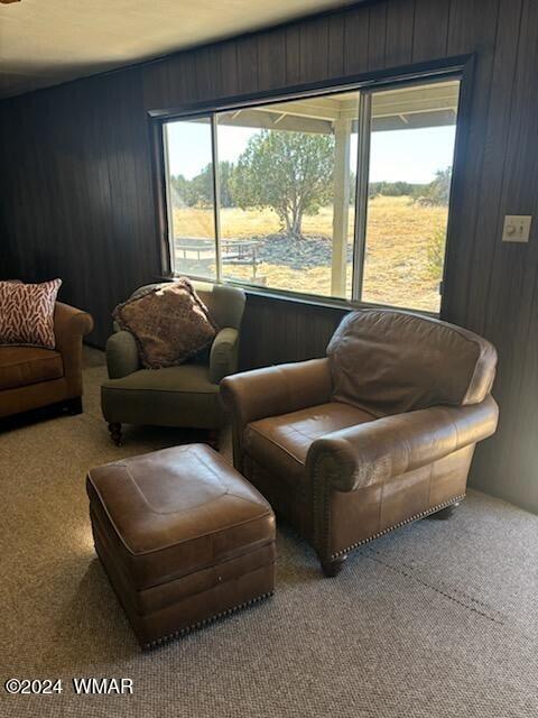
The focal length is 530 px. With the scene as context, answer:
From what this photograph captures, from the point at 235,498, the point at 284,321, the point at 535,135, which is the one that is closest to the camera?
the point at 235,498

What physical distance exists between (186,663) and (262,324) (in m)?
2.20

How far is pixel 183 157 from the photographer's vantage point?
388cm

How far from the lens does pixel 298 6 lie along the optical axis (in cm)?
259

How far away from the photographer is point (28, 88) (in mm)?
4715

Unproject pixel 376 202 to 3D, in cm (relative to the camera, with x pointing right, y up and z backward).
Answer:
(57, 84, -283)

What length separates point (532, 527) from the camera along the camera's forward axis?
7.63 feet

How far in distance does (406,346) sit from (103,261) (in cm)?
321

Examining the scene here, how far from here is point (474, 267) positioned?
2418 millimetres

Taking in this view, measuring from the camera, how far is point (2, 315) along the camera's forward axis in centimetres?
329

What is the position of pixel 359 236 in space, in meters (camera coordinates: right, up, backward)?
(0.50, 0.68, -2.93)

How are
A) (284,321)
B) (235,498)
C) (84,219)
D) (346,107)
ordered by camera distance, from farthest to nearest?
(84,219), (284,321), (346,107), (235,498)

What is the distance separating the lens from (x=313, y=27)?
9.04 feet

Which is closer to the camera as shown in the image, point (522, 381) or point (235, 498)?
point (235, 498)

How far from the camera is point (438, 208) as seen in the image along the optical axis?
8.49 ft

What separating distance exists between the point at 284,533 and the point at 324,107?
226cm

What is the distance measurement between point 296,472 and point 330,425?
1.07 feet

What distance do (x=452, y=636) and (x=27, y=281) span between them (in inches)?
210

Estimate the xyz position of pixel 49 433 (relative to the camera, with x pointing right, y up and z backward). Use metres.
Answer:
(-1.34, -0.46, -3.23)

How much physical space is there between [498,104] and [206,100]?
6.28ft

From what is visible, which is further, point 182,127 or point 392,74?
point 182,127

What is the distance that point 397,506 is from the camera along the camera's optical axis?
2066mm

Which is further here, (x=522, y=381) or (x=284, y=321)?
(x=284, y=321)
